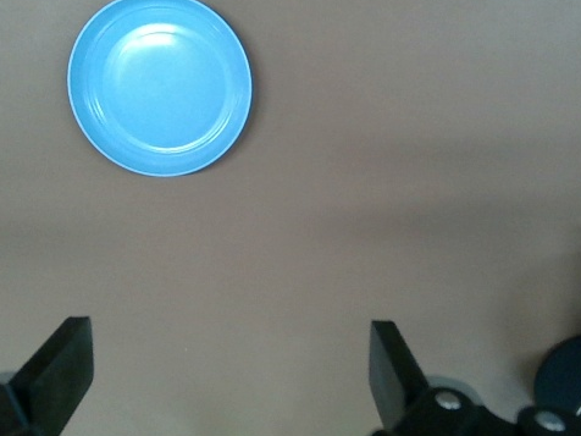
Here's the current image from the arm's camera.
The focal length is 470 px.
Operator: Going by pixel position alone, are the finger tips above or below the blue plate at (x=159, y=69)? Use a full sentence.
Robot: In the photo, the finger tips are below the blue plate at (x=159, y=69).
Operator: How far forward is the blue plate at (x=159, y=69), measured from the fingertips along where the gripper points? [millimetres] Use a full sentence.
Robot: Projected onto the approach axis, the distance from the fingertips to the blue plate at (x=159, y=69) comes to 376 millimetres.
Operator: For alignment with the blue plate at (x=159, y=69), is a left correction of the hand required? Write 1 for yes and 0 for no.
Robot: 1
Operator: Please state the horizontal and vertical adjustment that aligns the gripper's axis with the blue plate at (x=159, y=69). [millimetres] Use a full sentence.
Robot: To center the blue plate at (x=159, y=69) on the tool axis, the gripper moves 105 millimetres to the left and 117 millimetres up.
